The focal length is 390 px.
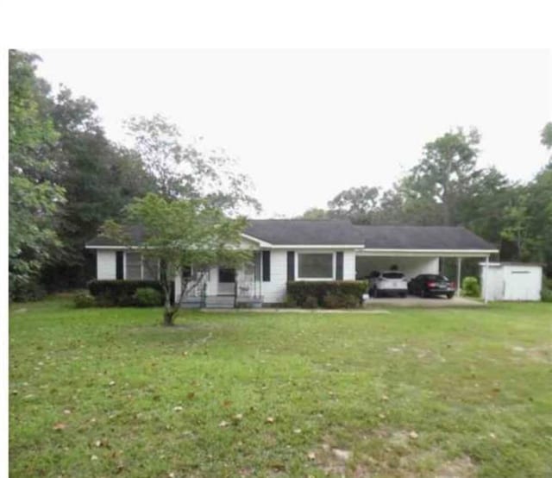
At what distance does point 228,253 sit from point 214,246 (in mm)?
417

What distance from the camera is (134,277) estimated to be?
15484 mm

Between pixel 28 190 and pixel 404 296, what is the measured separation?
16.6 meters

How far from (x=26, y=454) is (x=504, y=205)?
29612mm

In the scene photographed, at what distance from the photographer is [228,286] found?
1516 cm

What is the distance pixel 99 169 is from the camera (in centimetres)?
2070

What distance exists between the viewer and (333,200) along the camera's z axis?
4594cm

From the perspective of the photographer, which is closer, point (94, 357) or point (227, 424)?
point (227, 424)

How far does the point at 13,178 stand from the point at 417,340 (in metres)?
7.47

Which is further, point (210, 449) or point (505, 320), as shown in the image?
point (505, 320)

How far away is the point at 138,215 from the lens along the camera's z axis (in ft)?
30.8

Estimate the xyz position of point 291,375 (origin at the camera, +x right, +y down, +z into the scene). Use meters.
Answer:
(0.22, 1.85, 5.27)

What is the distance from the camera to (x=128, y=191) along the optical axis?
22.0 meters

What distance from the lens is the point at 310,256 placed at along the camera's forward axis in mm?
15773

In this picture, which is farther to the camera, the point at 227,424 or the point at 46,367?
the point at 46,367

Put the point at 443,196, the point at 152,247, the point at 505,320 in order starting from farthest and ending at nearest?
the point at 443,196 → the point at 505,320 → the point at 152,247

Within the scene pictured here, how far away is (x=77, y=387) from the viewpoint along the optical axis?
474 cm

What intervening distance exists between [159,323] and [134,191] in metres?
13.9

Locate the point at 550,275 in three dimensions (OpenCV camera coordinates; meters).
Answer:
(15.92, 2.12, 22.53)

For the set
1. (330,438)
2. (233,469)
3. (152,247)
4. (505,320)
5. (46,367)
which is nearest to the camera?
(233,469)

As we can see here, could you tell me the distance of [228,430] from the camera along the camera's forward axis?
3.52m

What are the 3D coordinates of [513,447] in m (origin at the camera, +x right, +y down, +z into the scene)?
(2.02, 1.77, 3.31)

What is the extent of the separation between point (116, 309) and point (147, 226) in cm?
521
